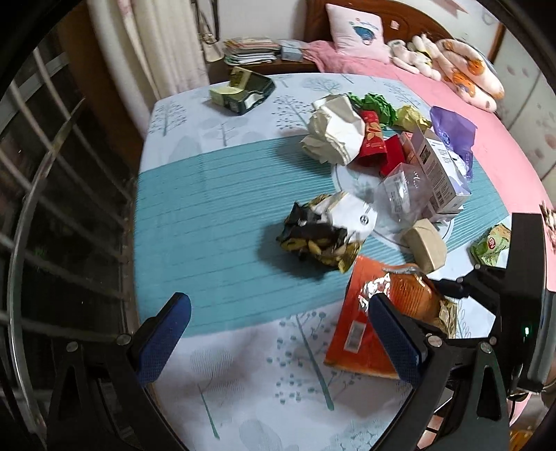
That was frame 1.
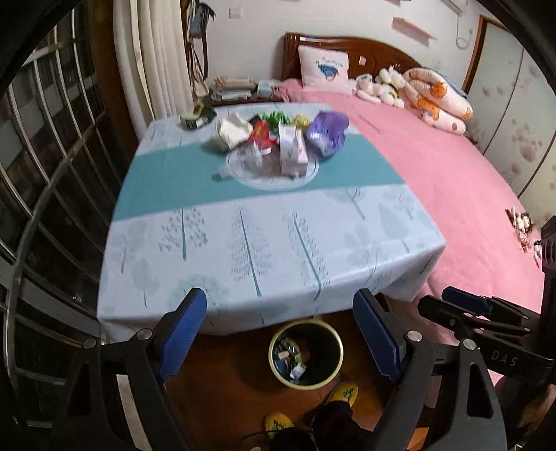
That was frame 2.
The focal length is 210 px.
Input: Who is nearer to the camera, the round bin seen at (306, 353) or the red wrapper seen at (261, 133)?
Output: Should be the red wrapper.
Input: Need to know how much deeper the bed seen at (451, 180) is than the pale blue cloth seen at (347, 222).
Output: Around 391 millimeters deeper.
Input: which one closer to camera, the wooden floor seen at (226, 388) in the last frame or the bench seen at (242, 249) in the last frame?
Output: The bench.
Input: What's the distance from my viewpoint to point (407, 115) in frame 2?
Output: Depth: 1183 millimeters.
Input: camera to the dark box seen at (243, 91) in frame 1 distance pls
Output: Depth: 304 millimeters.
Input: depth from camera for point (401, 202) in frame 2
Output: The depth is 401 millimeters.
